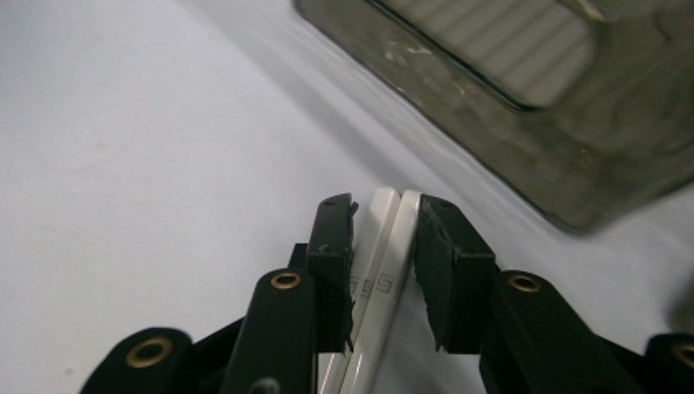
1. Can you tell how far the spot at pixel (205, 323) is from the camera?
a: 22 centimetres
b: 10 centimetres
b: 10 centimetres
2. Which sits further from the lens, the spot at pixel (96, 121) or the chopsticks @ (379, 247)?
a: the chopsticks @ (379, 247)
b: the spot at pixel (96, 121)
b: the spot at pixel (96, 121)
3. So how far away from us is the spot at pixel (336, 158) in this picture?
a: 13 centimetres
b: 6 centimetres
a: 13 centimetres
